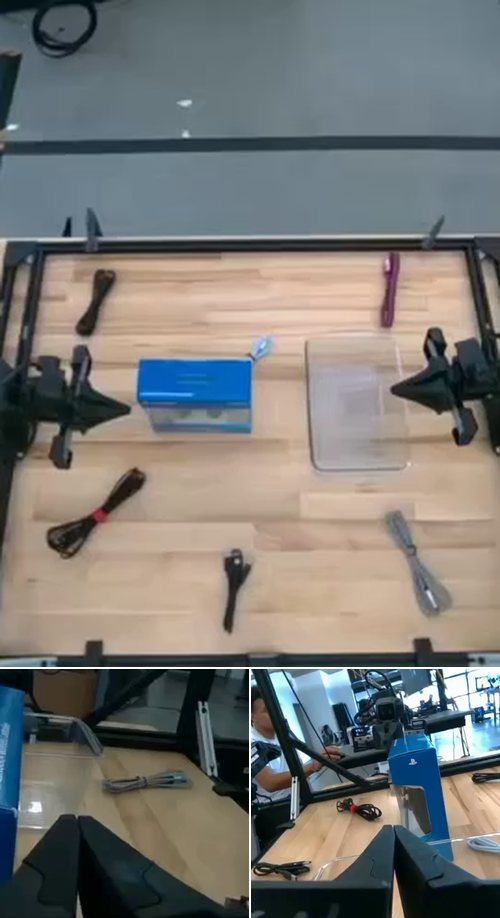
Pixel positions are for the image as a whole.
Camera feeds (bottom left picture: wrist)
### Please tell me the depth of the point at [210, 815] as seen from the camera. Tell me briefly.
The point at [210, 815] sits about 22.9in away.

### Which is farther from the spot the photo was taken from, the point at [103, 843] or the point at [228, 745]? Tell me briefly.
My answer is the point at [228, 745].

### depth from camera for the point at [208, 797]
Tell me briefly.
I'd estimate 25.2in.

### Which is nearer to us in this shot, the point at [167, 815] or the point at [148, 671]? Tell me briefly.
That's the point at [167, 815].

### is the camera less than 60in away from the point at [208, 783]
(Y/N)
Y.

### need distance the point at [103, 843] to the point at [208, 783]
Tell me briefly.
Roughly 24.6in in a straight line.

